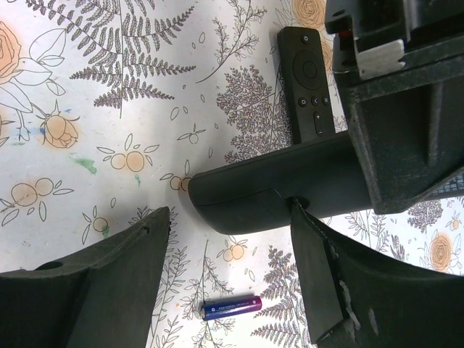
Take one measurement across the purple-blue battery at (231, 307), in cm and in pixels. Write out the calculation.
Real size: about 4.4 cm
Edges: (200, 313), (261, 303)
Apparent size = sqrt((261 - 200)^2 + (313 - 303)^2) = 62 px
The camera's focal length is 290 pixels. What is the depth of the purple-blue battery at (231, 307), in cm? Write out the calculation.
Depth = focal length * real size / apparent size = 290 * 4.4 / 62 = 20.6 cm
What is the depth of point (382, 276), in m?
0.062
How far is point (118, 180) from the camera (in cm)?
17.3
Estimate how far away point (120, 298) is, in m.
0.085
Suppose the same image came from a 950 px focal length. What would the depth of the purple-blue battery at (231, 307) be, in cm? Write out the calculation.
Depth = focal length * real size / apparent size = 950 * 4.4 / 62 = 67.4 cm
